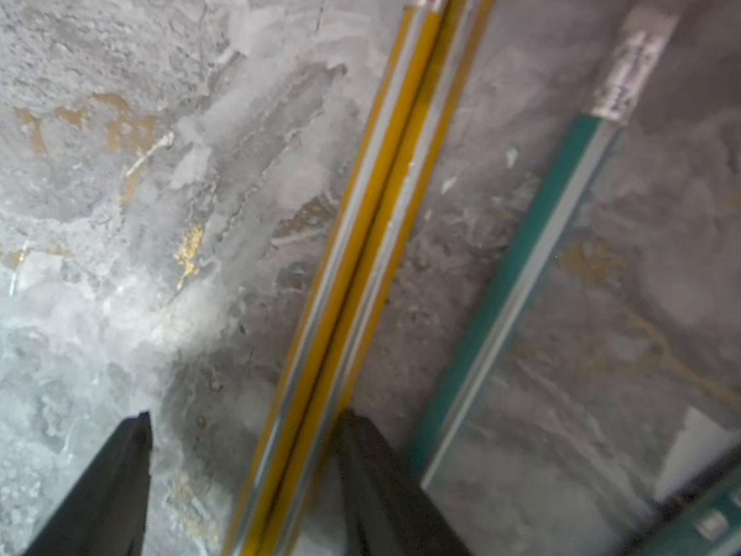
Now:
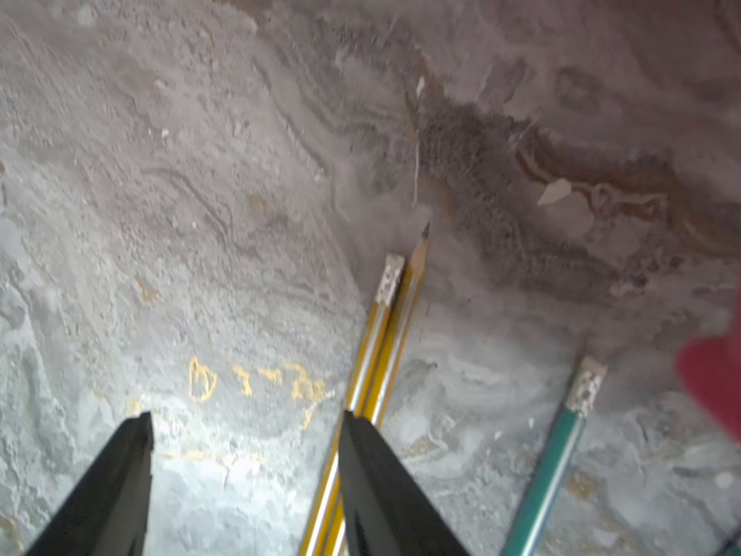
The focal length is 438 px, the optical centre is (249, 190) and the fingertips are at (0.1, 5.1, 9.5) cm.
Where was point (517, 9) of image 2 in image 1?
out of view
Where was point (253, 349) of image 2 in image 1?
[44, 78]
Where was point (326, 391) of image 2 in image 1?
[158, 135]
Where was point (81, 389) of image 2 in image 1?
out of view
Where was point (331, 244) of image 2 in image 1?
out of view
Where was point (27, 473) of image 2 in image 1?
out of view
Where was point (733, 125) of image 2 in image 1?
out of view
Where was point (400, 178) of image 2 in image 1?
out of view
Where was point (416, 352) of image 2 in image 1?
[310, 50]
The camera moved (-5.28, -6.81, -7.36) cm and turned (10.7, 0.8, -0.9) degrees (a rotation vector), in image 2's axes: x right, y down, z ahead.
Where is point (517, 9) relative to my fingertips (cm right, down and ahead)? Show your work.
Match in image 1: out of view, so can't triangulate
Estimated depth: about 17.5 cm
Right of the camera: about 10.8 cm
Down from the camera: about -6.8 cm
Offset = (right, down, depth) - fingertips = (10.8, -6.8, 17.5) - (0.1, 5.1, 9.5) = (10.7, -11.9, 8.0) cm
Between the fingers? no
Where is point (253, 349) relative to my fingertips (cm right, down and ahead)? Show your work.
Match in image 1: (44, 78)
Lens distortion: small
Corrected for the turn = (44, 78) rotated by (-10.7, -0.8, 0.9) degrees = (44, 159)
Parallax in x = 44 - 253 = -209 px
Pixels from centre = 44 - 249 = -205 px
Depth = (focal length * move right - pixels from centre * move ahead) / parallax = (438 * (-5.28) - (-205) * (-7.36)) / (-209) = (-2312.64 - 1508.8) / (-209) = -3821.44 / (-209) = 18.3 cm
Right of the camera: about 0.2 cm
Down from the camera: about 6.2 cm
Offset = (right, down, depth) - fingertips = (0.2, 6.2, 18.3) - (0.1, 5.1, 9.5) = (0.1, 1.1, 8.8) cm
Between the fingers? no
